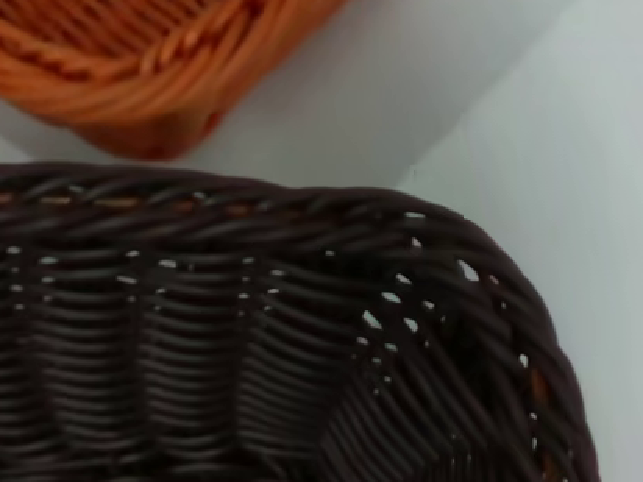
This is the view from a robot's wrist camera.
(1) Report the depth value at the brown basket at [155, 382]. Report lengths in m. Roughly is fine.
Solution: 0.24 m
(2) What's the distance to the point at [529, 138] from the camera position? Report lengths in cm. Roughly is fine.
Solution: 31 cm
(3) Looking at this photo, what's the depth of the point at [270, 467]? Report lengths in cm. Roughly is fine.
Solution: 26 cm
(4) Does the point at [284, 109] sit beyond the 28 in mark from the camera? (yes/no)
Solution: no
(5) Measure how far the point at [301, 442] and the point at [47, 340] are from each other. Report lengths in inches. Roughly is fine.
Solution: 3 in
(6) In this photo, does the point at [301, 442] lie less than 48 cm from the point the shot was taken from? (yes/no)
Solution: yes
